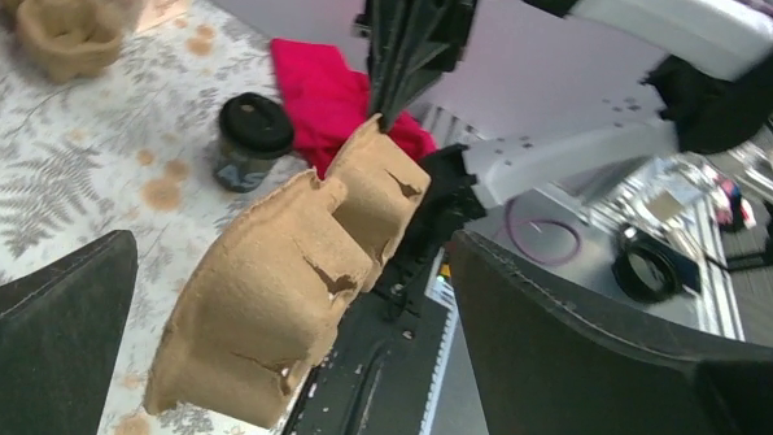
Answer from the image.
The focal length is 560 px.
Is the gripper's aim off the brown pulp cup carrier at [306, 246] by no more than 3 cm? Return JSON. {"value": false}
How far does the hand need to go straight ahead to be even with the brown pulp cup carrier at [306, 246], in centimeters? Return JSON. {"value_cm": 3.3}
